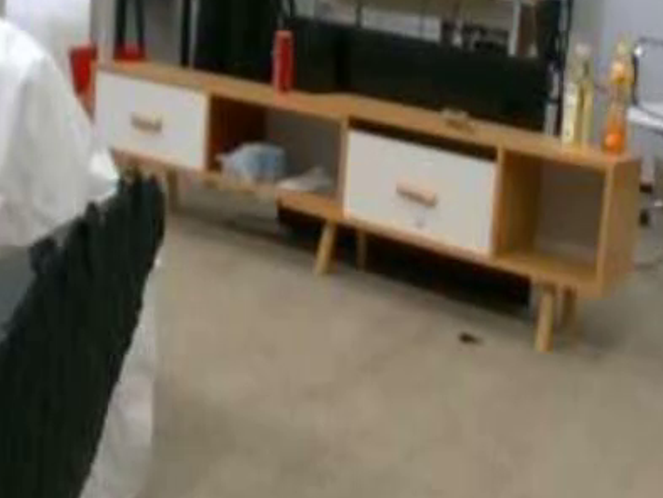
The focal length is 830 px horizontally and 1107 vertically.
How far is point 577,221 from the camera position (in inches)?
78.46

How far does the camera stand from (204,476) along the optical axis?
130.5 cm

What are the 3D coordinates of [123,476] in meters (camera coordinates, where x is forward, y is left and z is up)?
(1.125, 0.268, -0.224)

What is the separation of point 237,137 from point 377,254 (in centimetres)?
48.7

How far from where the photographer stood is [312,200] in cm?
219.3

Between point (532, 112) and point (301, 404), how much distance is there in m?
0.93

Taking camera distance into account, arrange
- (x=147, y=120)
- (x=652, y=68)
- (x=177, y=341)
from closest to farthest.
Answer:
(x=177, y=341), (x=147, y=120), (x=652, y=68)

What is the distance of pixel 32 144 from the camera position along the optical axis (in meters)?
0.90

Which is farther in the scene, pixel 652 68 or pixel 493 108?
pixel 652 68

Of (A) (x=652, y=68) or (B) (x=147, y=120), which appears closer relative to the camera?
(B) (x=147, y=120)

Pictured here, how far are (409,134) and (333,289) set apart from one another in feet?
1.22

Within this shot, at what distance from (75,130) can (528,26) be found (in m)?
2.73

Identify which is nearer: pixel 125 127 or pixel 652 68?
pixel 125 127

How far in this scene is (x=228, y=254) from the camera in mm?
2346

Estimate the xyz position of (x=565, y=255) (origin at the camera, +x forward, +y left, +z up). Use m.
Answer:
(1.989, -0.596, -0.010)

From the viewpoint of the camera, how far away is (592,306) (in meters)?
2.27

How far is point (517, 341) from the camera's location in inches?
77.39

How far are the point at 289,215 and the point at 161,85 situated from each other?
50.9cm

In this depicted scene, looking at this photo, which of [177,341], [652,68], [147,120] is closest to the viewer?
[177,341]

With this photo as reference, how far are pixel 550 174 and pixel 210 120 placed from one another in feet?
3.15

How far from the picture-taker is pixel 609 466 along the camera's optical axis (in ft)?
4.74

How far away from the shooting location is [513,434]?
5.023 ft

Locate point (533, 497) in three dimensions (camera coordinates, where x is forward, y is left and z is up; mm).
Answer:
(1330, -340, -308)
